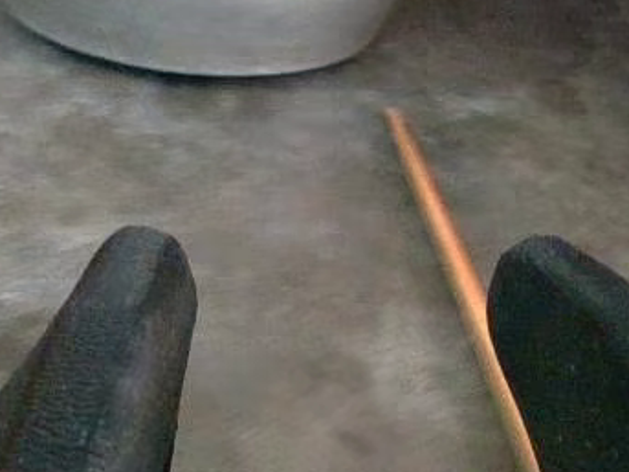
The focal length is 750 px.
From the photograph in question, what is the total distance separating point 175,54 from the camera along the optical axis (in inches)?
11.21

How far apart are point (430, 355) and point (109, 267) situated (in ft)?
0.43

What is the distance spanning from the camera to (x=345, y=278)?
0.724 ft

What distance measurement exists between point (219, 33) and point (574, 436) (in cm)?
22.9

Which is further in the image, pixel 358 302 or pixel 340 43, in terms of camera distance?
pixel 340 43

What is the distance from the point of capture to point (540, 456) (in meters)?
0.09

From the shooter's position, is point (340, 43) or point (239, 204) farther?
point (340, 43)

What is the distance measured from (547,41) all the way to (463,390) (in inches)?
10.12

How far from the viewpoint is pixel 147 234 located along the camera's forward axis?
0.09 metres

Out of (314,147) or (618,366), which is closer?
(618,366)

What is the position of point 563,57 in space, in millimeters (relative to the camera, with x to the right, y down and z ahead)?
(126, -90, 376)

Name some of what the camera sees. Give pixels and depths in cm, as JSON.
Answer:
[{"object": "chopstick", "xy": [464, 294], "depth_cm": 21.7}]

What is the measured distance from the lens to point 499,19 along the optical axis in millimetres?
408

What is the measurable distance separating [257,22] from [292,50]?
0.02 meters

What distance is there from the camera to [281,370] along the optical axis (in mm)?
190

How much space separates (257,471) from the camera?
166 mm

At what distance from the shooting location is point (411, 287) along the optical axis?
222mm

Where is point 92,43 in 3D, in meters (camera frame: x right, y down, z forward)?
(-0.089, -0.077, 0.290)
